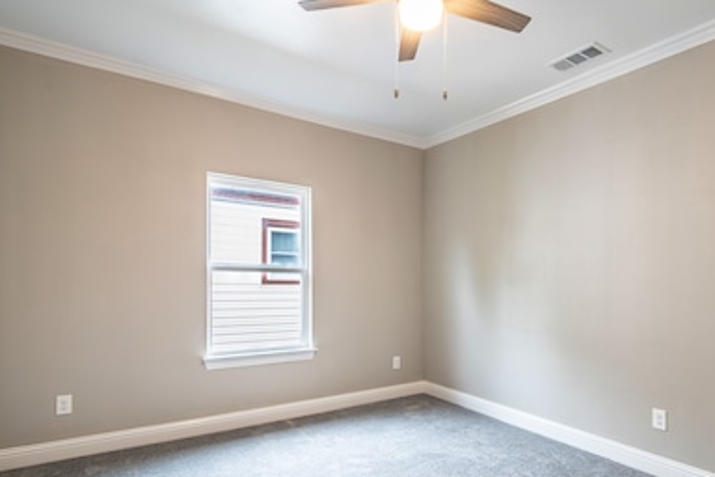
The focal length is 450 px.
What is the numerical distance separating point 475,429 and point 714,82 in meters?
2.84

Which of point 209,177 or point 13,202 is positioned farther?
point 209,177

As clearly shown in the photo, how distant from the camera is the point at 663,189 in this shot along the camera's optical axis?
2635mm

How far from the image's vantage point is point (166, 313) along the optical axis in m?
3.49

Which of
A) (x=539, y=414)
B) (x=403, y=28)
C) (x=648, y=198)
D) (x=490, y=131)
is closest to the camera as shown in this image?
(x=403, y=28)

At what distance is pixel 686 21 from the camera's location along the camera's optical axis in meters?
2.45

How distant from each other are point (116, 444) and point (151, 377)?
479 millimetres

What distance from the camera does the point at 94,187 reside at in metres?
3.33

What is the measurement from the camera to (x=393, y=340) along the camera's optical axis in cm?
446

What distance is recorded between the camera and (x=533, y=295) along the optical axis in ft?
11.3

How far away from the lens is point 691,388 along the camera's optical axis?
7.83ft

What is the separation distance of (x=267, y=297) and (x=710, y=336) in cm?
322

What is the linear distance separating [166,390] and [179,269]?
2.95 ft

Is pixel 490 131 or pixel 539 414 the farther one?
pixel 490 131

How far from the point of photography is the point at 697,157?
2483 mm

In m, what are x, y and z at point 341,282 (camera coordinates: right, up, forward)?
(-0.12, -0.44, 4.26)

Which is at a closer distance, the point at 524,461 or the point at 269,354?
the point at 524,461

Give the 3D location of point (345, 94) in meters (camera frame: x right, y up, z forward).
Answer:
(-0.06, 1.13, 3.74)

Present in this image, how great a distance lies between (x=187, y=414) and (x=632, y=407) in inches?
125

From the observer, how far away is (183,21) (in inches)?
113

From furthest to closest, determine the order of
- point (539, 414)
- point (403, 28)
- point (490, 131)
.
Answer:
1. point (490, 131)
2. point (539, 414)
3. point (403, 28)

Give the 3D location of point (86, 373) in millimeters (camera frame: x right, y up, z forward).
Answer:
(-1794, -933, 3200)

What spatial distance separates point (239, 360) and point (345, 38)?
251 centimetres
